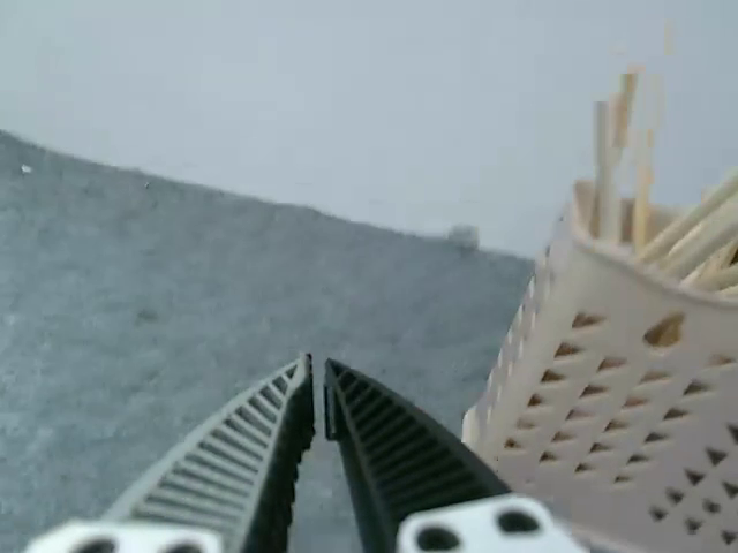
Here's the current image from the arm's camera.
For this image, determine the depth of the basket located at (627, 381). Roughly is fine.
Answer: 8 inches.
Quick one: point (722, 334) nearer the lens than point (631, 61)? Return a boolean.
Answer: True
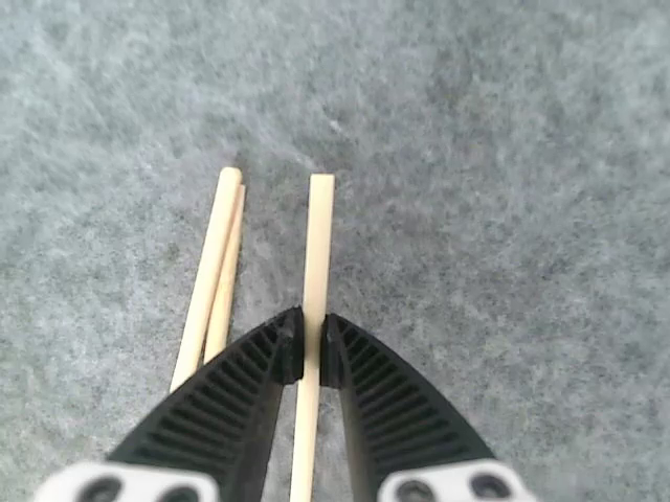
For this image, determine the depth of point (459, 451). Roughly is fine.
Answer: 3 inches.
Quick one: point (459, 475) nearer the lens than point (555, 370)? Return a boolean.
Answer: True
